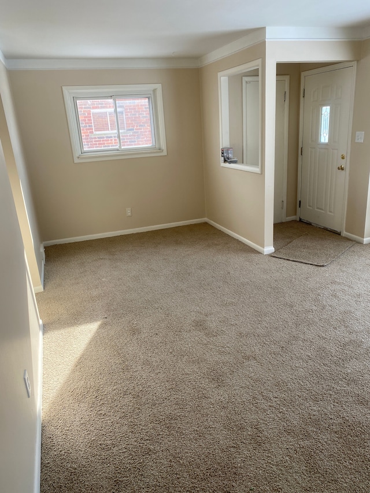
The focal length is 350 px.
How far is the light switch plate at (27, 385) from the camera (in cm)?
179.5
